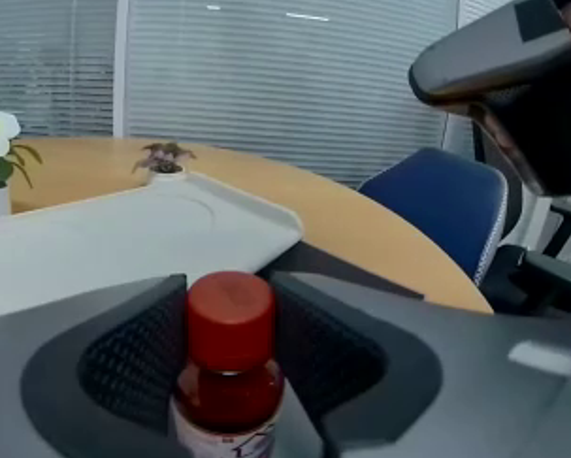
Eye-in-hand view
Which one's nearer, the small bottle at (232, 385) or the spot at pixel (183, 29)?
small bottle at (232, 385)

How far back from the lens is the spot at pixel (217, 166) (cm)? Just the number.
60.0

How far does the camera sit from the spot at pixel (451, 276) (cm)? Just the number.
34.0

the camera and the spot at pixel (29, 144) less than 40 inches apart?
yes

